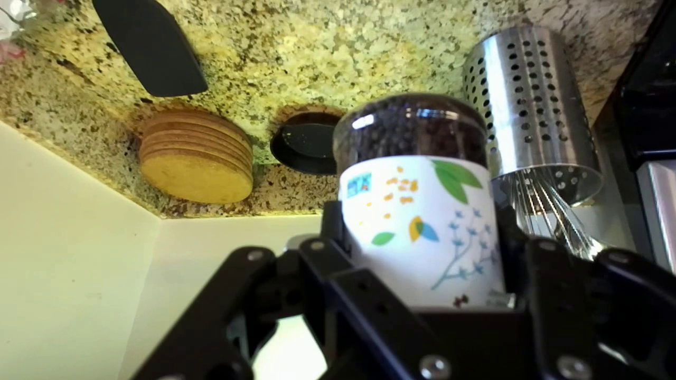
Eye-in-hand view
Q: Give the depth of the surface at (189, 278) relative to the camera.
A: 0.711 metres
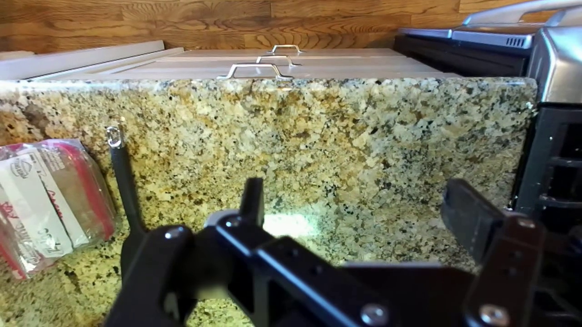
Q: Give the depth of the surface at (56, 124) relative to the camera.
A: 0.491 metres
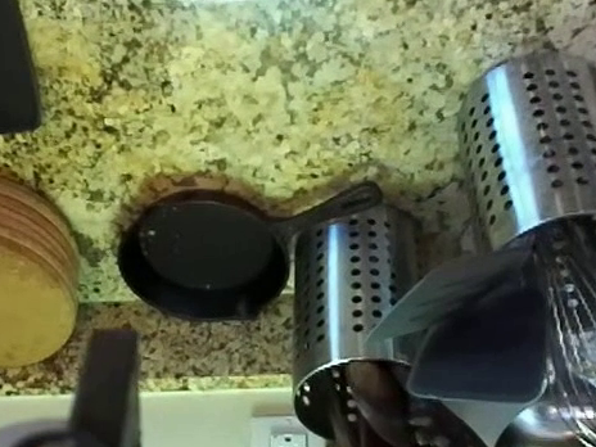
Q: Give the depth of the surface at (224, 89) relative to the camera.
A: 0.775 metres
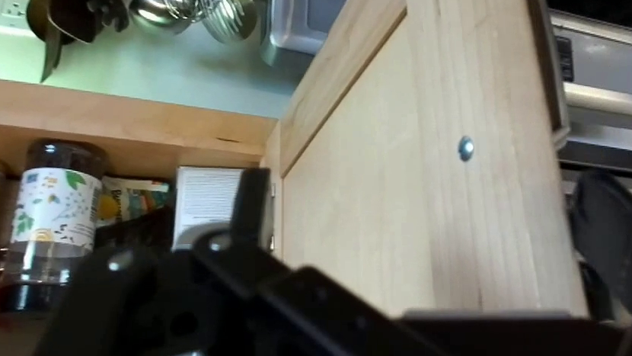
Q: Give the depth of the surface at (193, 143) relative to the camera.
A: 0.510 metres
